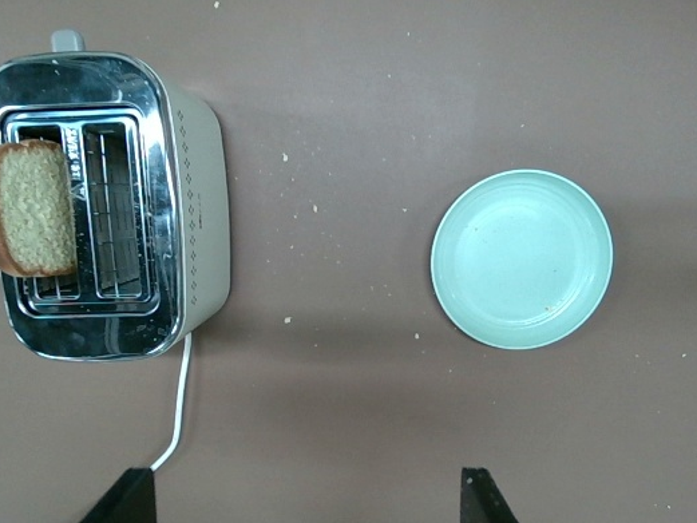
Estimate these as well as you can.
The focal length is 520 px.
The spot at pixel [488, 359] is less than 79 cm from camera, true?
Yes.

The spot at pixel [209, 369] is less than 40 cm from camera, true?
No.

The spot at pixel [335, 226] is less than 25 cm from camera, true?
No.

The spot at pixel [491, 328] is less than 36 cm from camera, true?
No.

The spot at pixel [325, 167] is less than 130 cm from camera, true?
Yes.

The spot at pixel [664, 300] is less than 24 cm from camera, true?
No.

